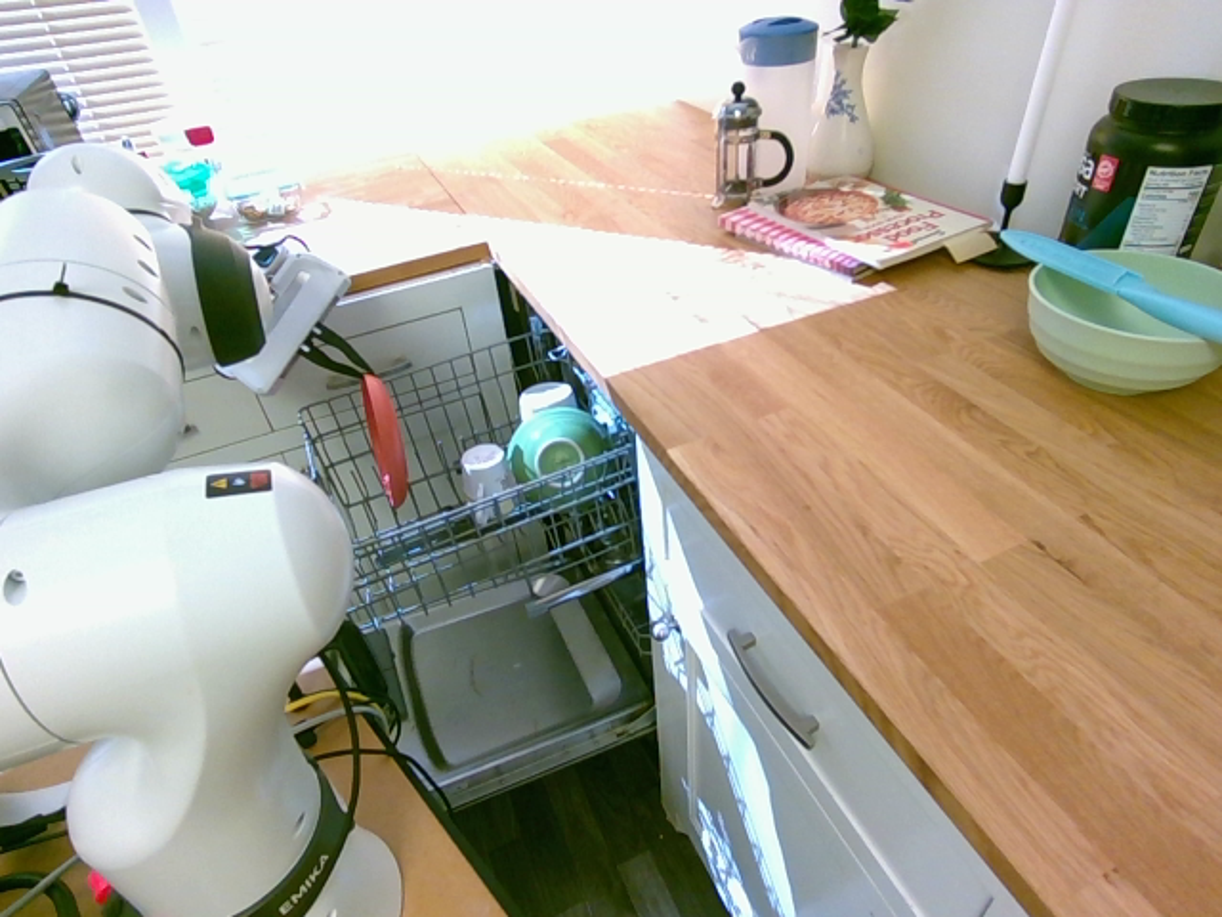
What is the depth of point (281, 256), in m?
0.965
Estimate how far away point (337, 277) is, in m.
0.982
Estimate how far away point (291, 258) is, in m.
0.968
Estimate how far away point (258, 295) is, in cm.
96.5
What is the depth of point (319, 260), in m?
0.976
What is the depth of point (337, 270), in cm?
98.1
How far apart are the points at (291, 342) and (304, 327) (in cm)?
2.7
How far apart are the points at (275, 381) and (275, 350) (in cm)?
4.0
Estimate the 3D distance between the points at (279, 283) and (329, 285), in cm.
6.2
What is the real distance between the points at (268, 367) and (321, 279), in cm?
13.6
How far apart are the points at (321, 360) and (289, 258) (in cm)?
13.5
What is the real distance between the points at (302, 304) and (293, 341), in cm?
5.0
